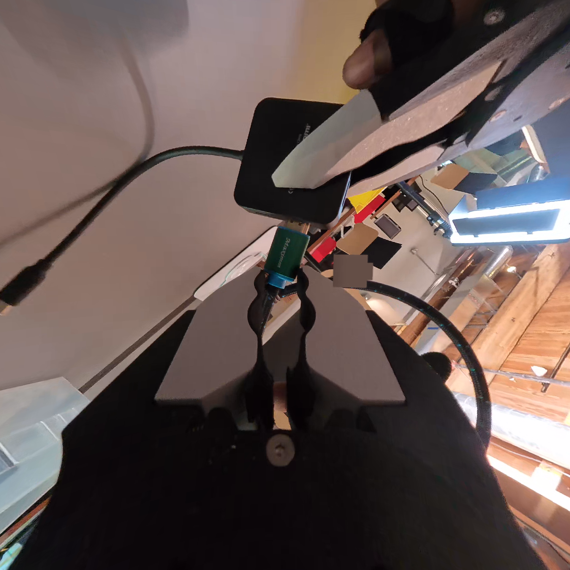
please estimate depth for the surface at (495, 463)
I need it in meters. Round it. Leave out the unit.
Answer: 1.78
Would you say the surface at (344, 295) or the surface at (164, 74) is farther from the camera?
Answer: surface at (164, 74)
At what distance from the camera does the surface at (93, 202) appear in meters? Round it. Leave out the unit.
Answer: 0.15
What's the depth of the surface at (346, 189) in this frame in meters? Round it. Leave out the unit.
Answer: 0.12
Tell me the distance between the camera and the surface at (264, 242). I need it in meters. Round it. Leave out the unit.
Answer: 0.54
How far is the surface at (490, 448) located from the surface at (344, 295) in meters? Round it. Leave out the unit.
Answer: 3.31
